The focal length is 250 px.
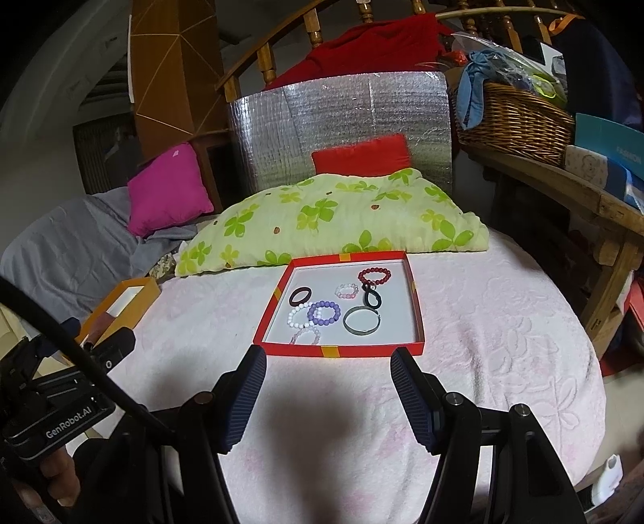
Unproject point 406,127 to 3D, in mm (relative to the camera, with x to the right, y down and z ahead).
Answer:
(340, -662, 856)

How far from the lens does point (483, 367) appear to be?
29.6 cm

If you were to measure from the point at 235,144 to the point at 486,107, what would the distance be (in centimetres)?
108.9

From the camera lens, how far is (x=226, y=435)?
0.207ft

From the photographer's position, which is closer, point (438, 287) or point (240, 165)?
point (438, 287)

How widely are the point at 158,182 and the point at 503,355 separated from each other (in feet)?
3.939

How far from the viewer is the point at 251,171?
110.9cm

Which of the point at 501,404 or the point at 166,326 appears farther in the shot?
the point at 166,326

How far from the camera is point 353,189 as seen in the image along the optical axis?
28.99 inches

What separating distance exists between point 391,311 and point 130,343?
38.6 cm

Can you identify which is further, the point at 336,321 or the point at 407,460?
the point at 336,321

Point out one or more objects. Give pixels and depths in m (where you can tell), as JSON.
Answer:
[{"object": "black twisted band", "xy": [371, 298]}, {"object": "pink blanket", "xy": [483, 323], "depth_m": 0.365}, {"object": "purple bead bracelet", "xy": [324, 313]}, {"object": "red box", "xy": [410, 290], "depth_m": 0.453}, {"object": "grey bangle", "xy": [361, 321]}, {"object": "pale bead bracelet", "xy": [306, 335]}]

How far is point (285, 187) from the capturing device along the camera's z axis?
0.781 metres

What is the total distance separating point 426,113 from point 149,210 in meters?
1.189

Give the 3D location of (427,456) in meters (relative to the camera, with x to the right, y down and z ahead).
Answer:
(0.119, 0.201, 0.220)

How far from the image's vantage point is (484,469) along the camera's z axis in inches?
7.14

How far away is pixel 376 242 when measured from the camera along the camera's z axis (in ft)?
1.867

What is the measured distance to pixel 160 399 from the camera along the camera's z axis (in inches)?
12.98
